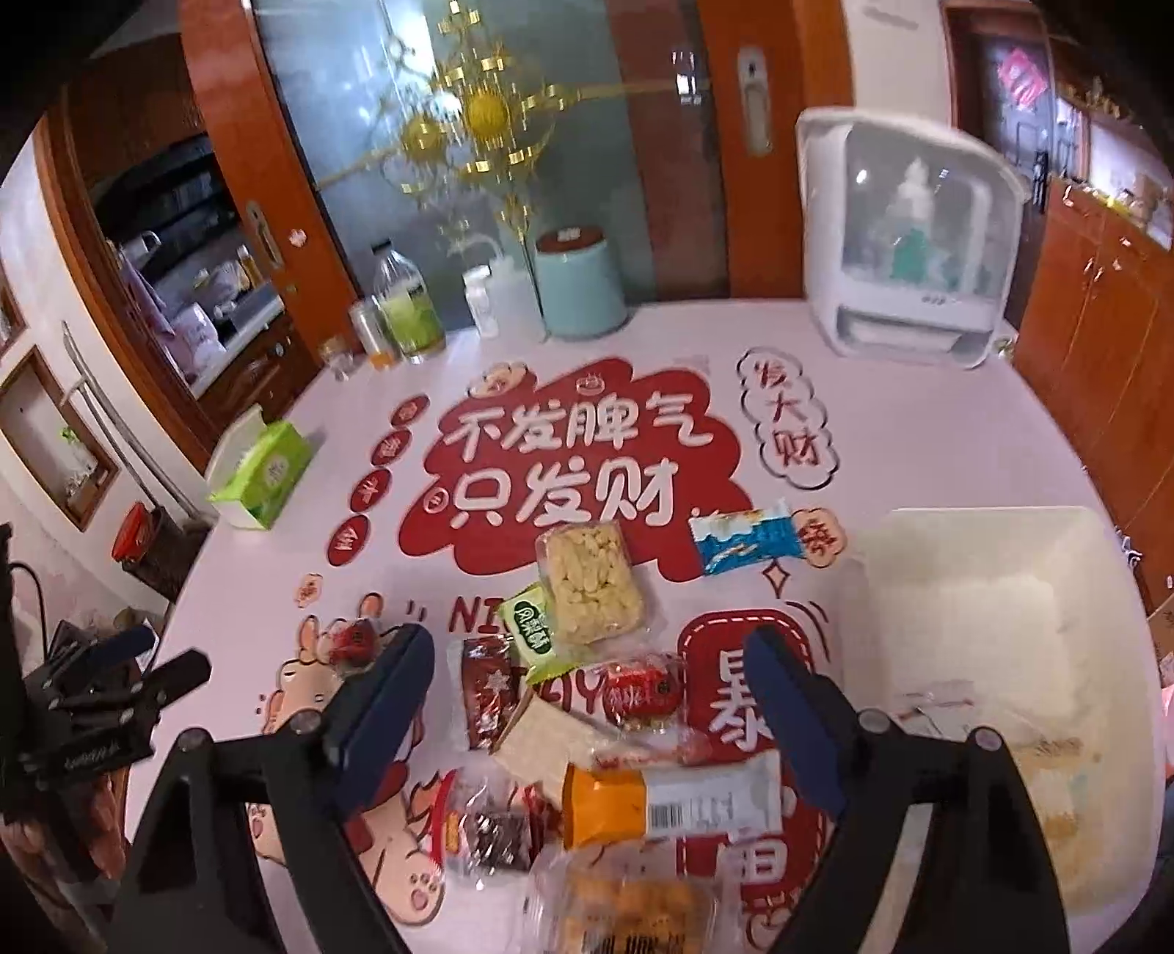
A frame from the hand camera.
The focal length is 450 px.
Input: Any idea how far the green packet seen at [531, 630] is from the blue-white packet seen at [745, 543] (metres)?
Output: 0.162 m
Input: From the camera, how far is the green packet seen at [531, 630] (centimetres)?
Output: 29.5 cm
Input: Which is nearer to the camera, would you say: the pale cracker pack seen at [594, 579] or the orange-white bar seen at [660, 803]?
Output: the orange-white bar
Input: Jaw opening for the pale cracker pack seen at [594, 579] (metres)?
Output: 0.060 m
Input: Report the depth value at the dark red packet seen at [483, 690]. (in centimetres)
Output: 27.6 cm
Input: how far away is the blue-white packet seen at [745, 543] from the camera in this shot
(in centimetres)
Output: 30.7 cm
